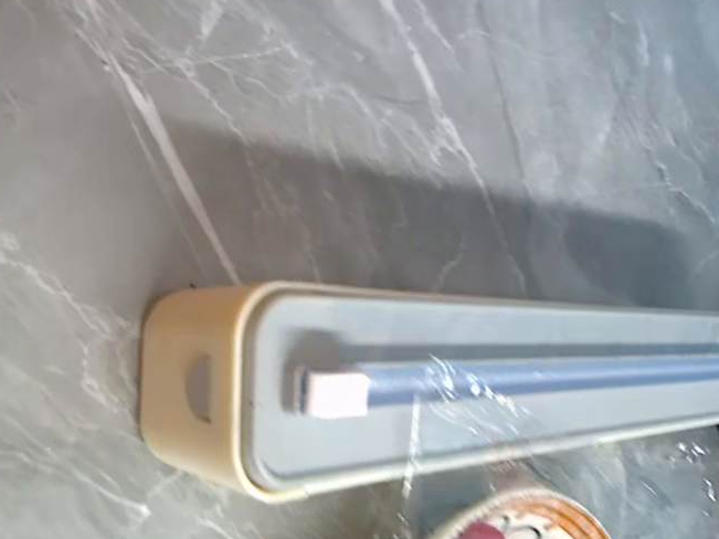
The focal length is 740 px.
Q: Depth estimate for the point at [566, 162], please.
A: The camera is 397 millimetres from the point at [566, 162].
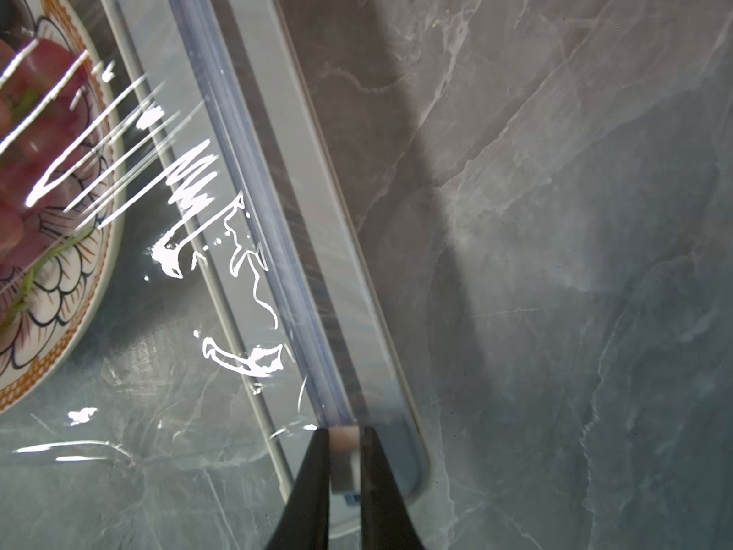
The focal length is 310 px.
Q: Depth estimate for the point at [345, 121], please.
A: The camera is 154 millimetres from the point at [345, 121].
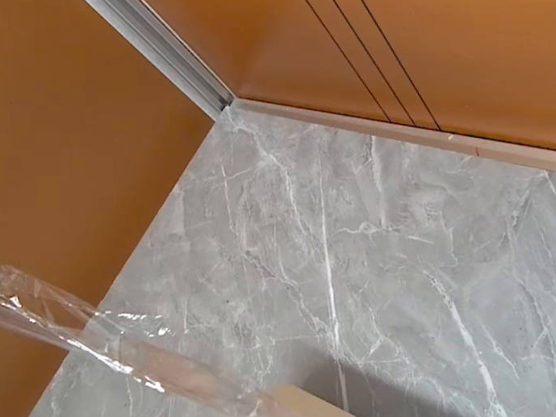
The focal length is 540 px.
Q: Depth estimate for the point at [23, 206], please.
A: The camera is 759 millimetres from the point at [23, 206].
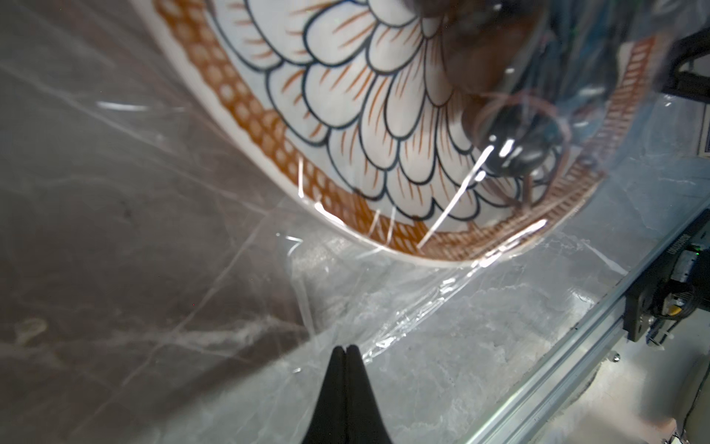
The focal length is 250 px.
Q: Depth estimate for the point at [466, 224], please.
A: The camera is 91 millimetres from the point at [466, 224].
